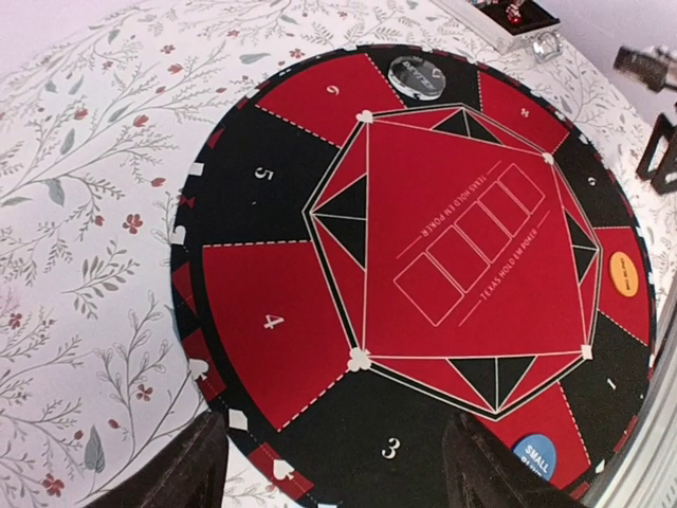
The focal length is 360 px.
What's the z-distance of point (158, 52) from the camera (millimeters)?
317mm

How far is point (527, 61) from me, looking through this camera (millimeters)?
411mm

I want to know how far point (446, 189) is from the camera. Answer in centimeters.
29.2cm

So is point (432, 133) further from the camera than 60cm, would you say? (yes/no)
No

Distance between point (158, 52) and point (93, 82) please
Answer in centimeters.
7.7cm

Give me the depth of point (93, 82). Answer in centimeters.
29.2cm

